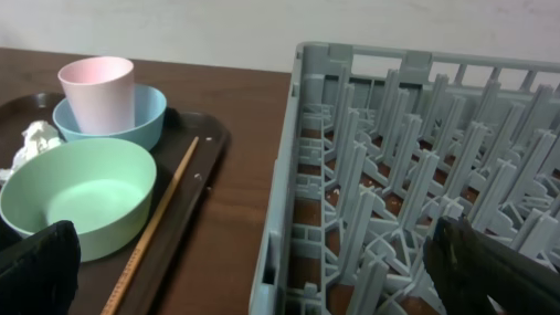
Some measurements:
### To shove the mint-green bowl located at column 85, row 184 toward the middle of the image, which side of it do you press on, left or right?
left

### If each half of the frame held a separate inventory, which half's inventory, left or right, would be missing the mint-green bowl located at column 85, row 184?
right

